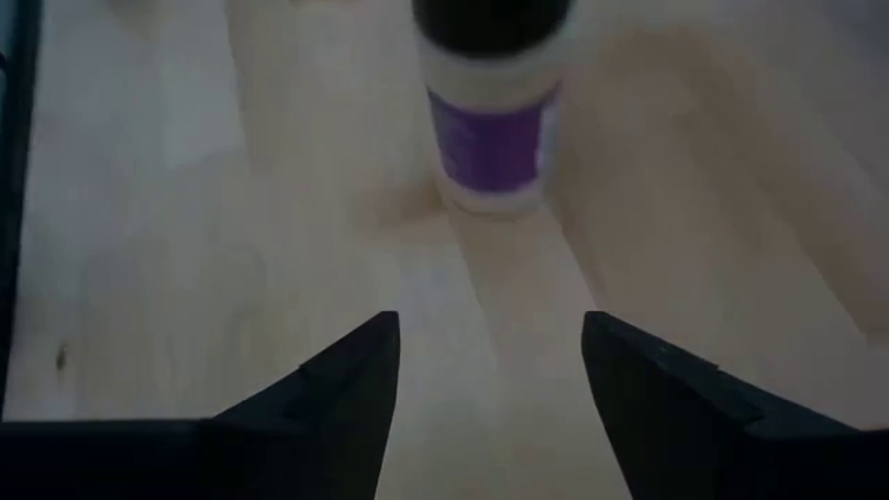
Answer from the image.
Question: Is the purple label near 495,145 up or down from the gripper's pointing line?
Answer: up

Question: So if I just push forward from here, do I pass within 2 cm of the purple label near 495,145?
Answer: No.

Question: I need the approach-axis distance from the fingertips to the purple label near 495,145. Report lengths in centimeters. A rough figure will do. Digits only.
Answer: 5

